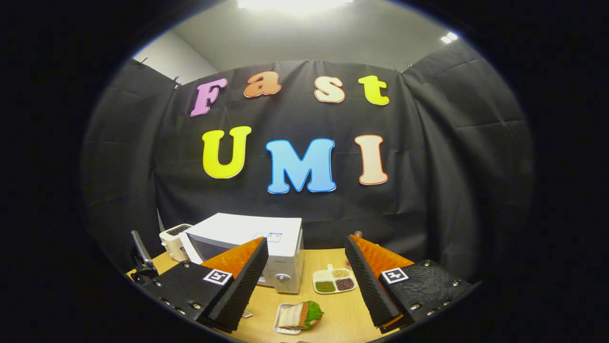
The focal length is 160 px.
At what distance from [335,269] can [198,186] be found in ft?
2.739

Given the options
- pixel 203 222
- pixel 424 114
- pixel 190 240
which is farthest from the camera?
pixel 424 114

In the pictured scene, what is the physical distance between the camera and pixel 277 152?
0.735 metres

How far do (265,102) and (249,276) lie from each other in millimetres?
841

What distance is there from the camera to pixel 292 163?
74.0cm

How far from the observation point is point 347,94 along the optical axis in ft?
2.418

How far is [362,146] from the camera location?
742 mm

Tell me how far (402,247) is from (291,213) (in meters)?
0.693

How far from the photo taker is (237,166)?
2.318ft

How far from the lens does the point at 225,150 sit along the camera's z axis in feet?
2.356

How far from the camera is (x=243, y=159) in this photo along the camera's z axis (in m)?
0.709

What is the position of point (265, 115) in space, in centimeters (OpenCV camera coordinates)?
(-20.8, -35.4, 72.1)

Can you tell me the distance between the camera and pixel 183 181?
0.681 metres

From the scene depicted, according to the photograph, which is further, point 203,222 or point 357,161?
point 357,161

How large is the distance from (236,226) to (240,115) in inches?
24.65

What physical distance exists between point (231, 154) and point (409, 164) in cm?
96.6

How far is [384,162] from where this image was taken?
740mm

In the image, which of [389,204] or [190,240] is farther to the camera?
[389,204]

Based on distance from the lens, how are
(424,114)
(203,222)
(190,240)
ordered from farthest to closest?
(424,114) → (203,222) → (190,240)

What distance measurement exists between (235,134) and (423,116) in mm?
1065

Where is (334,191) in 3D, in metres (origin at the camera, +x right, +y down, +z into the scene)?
(0.146, 0.093, 0.744)

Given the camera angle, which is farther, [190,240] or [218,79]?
[218,79]

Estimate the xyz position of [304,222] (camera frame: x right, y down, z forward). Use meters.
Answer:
(-0.003, 0.272, 0.736)
